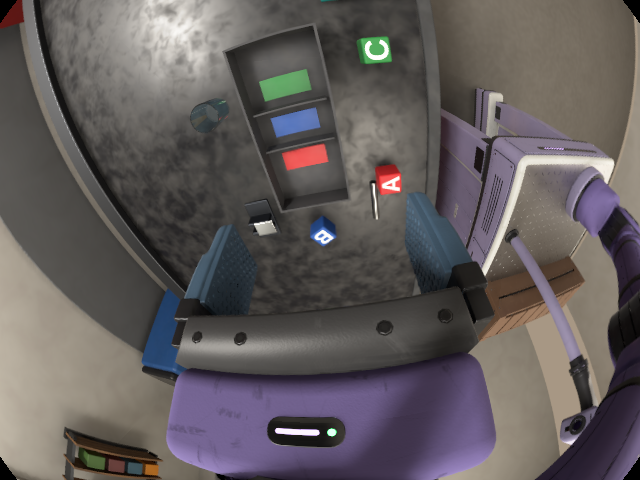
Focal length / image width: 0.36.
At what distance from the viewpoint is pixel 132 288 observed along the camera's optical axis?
1915 mm

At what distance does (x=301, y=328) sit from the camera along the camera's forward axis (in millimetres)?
64

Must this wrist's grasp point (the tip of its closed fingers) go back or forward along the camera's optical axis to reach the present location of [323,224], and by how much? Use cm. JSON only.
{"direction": "forward", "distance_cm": 39.9}

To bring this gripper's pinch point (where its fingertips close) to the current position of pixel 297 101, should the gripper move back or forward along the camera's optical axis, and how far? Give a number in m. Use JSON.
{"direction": "forward", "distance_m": 0.234}

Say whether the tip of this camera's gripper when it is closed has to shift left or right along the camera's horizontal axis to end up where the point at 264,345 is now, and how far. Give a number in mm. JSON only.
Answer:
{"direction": "left", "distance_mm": 18}

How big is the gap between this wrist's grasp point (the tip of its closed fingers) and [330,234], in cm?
40.8

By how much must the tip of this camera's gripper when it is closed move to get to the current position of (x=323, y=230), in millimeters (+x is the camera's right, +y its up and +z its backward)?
(6, 18, -398)

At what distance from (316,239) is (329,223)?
0.162 feet

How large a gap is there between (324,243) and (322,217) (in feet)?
0.20

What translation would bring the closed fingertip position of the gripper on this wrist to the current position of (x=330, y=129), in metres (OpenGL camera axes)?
(0.018, 0.206, -0.276)

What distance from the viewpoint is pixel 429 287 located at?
9.3 cm

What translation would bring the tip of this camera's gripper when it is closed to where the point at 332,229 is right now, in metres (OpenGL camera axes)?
(0.028, 0.021, -0.417)

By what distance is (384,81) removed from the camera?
341mm

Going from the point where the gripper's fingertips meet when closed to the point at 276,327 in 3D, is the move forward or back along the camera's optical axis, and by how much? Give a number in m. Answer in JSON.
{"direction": "back", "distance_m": 0.066}

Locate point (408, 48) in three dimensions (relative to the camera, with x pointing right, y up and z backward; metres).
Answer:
(0.156, 0.338, -0.292)

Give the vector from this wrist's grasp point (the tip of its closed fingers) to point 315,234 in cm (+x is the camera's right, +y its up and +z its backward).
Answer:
(-1.2, 0.9, -40.7)

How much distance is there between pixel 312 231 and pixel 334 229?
0.174ft

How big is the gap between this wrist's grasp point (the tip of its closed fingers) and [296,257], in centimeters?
53.7

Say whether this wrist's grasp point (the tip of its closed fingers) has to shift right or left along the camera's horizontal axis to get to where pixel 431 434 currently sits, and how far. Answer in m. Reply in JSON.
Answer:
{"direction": "right", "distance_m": 0.023}

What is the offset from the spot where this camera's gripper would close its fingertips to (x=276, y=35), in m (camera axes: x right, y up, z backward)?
(-0.069, 0.314, -0.128)
